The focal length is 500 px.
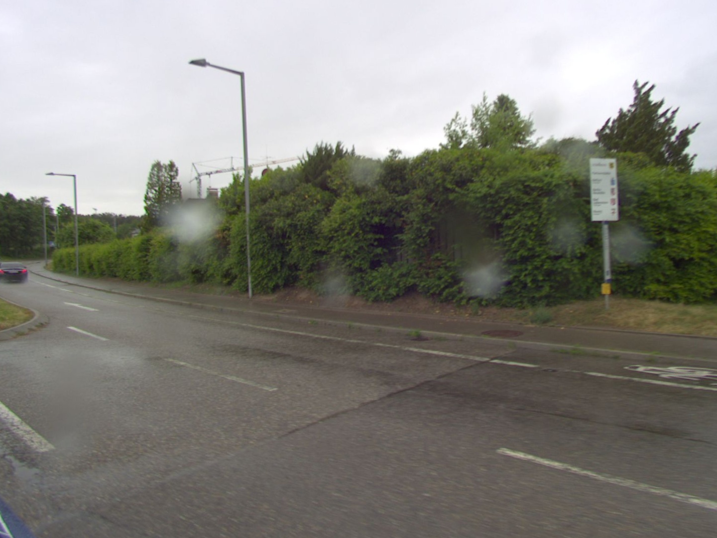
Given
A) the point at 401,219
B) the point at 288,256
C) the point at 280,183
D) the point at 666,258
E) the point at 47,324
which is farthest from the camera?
the point at 280,183

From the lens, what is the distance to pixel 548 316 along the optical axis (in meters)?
9.75

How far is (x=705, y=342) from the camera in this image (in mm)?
7217

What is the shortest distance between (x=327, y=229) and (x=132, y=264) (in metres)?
19.0

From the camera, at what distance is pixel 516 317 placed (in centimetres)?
1034

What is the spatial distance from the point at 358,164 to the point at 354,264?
13.0 ft

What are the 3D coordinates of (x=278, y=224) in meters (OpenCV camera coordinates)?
(-2.65, -1.42, 16.56)

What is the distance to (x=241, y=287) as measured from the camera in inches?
752

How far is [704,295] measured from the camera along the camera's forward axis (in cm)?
1113

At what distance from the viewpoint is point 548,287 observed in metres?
10.1

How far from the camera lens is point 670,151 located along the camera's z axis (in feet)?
50.2

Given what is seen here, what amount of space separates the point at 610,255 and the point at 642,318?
5.82ft

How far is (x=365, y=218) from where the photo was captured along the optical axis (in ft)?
45.3

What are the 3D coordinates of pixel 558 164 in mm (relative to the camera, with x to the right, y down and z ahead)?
(4837, -2455, 11717)

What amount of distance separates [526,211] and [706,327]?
3882 millimetres

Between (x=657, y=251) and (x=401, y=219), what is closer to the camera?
(x=657, y=251)

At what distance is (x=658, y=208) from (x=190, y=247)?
60.6 feet

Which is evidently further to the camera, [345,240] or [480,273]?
[345,240]

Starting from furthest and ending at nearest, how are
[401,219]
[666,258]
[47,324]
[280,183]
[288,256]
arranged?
[280,183]
[288,256]
[47,324]
[401,219]
[666,258]

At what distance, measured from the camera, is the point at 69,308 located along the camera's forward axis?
2011 cm

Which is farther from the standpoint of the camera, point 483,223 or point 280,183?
point 280,183

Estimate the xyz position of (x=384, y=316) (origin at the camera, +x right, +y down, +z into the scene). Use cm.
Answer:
(68, 118, 1281)

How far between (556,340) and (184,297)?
56.7 feet
